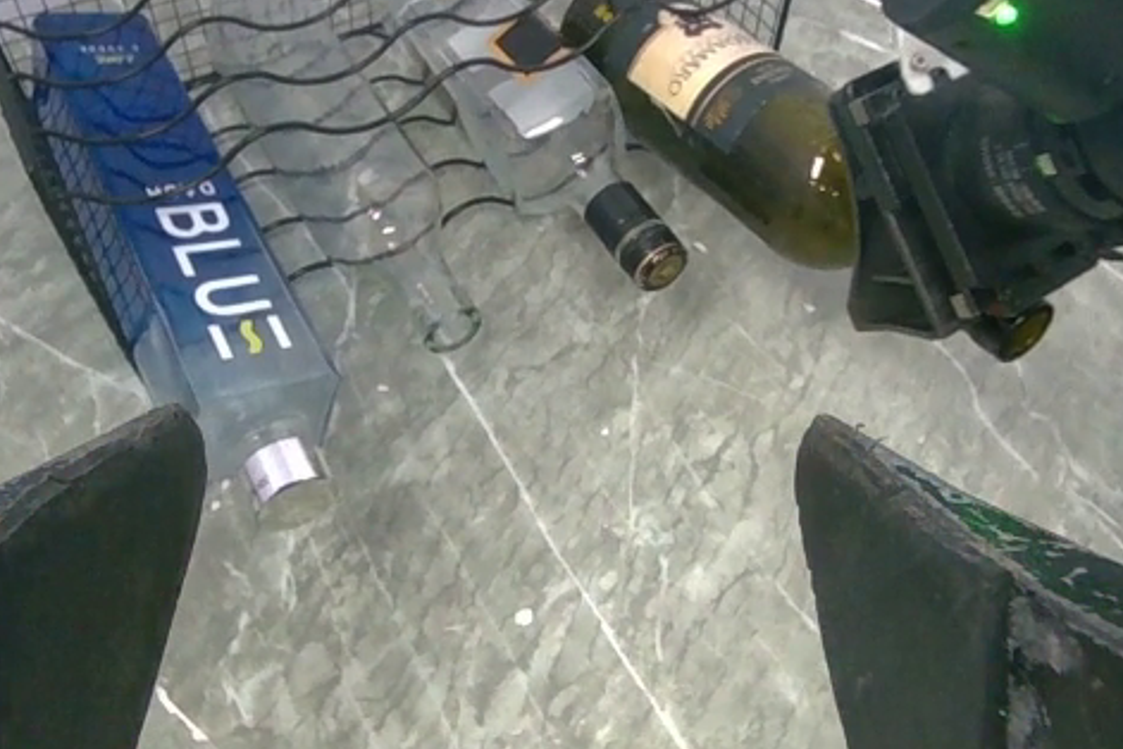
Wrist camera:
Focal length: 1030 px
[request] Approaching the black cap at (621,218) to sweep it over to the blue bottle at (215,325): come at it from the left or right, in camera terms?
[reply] Right
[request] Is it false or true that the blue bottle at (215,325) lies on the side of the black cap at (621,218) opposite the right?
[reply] True
